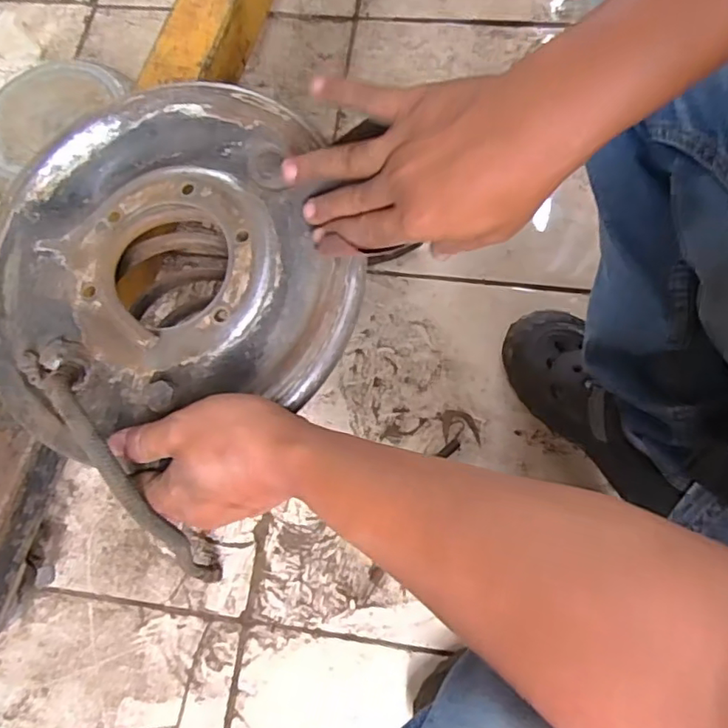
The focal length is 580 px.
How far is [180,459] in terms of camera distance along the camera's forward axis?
317 millimetres

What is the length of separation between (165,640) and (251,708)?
0.358 feet

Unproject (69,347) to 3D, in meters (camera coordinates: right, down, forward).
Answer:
(-0.197, -0.011, 0.386)

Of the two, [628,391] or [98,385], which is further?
[628,391]

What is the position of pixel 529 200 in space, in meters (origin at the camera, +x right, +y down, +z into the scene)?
(0.081, -0.080, 0.281)

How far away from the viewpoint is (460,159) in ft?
0.922

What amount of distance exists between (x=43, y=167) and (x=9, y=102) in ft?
1.075

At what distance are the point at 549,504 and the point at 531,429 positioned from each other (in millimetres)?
417

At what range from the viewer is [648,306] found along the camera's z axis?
45.5cm

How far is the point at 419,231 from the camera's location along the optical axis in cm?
31.0

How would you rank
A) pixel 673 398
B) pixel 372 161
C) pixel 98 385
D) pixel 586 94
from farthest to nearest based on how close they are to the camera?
pixel 673 398, pixel 98 385, pixel 372 161, pixel 586 94

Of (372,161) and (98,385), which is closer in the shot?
(372,161)

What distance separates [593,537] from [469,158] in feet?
0.585

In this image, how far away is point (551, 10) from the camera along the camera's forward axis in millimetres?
809

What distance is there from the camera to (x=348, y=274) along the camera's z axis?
365mm

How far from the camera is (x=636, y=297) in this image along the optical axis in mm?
459

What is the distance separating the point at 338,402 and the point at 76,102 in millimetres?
445

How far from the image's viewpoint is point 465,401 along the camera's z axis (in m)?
0.651

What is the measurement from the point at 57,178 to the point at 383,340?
0.376m

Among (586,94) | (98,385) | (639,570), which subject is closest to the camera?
(639,570)

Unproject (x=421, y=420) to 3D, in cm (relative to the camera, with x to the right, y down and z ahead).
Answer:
(6.4, 6.2, 64.9)

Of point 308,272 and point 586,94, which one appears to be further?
point 308,272

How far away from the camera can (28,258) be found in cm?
40.6
